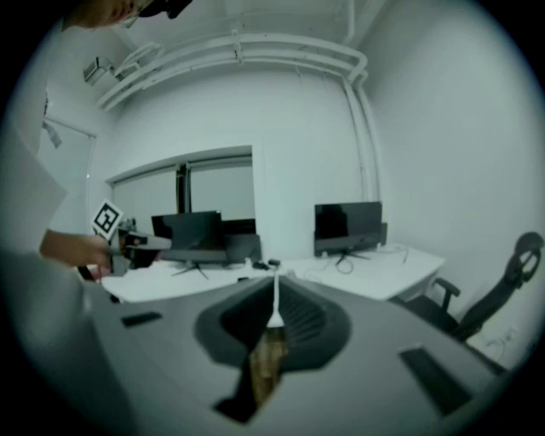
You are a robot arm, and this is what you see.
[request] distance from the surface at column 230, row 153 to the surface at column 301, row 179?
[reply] ~0.735 m
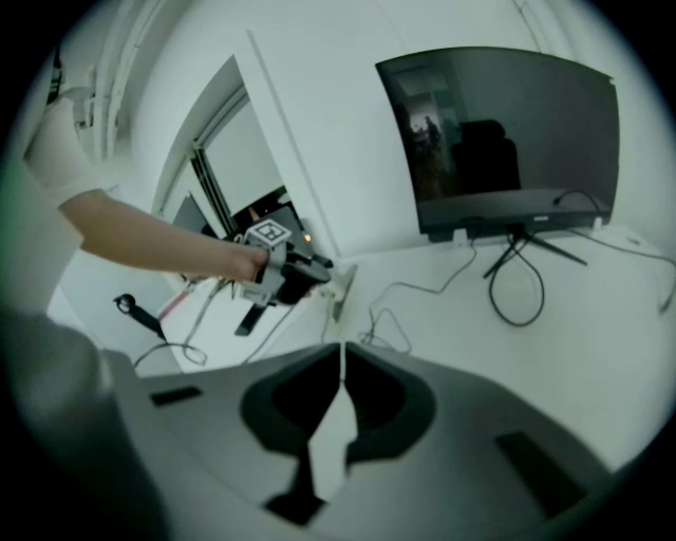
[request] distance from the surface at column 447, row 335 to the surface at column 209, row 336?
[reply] ~0.739 m
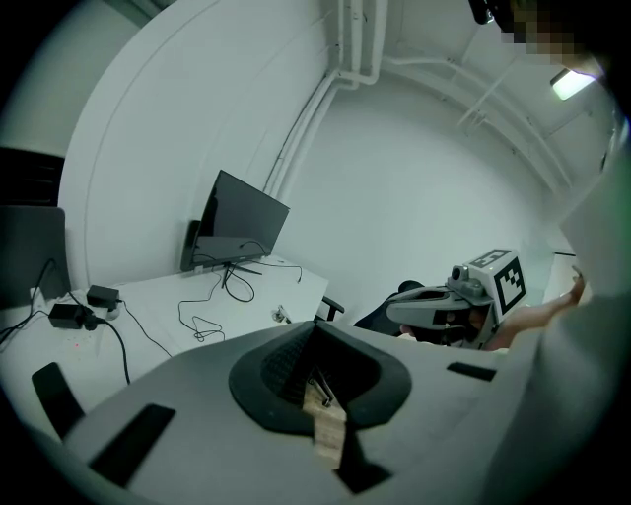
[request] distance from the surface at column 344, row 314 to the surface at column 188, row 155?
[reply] ~1.640 m
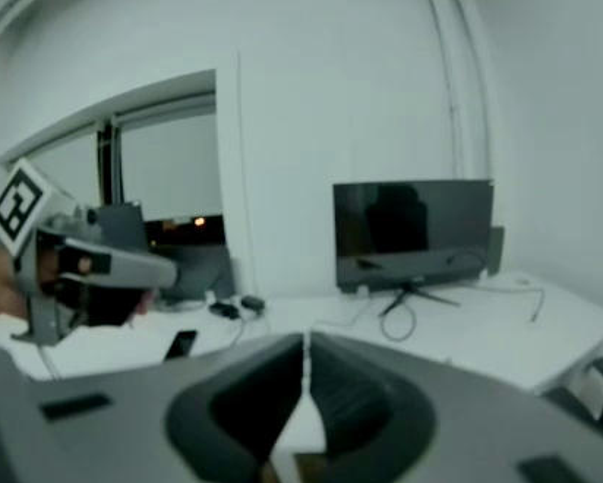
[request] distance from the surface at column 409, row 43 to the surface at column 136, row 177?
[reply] ~1.603 m
